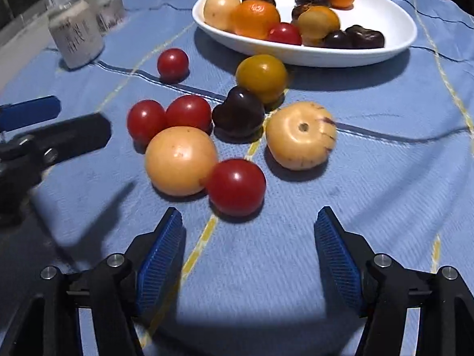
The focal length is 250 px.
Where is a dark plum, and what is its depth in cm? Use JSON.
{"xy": [238, 113], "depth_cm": 15.0}
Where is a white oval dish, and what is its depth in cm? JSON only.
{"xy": [390, 5], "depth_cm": 24.8}
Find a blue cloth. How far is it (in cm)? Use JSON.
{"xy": [431, 98], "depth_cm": 17.8}
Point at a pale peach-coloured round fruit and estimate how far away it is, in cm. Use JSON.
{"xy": [181, 161], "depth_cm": 12.8}
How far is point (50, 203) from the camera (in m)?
0.144
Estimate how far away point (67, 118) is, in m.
0.203
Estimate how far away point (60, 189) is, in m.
0.152
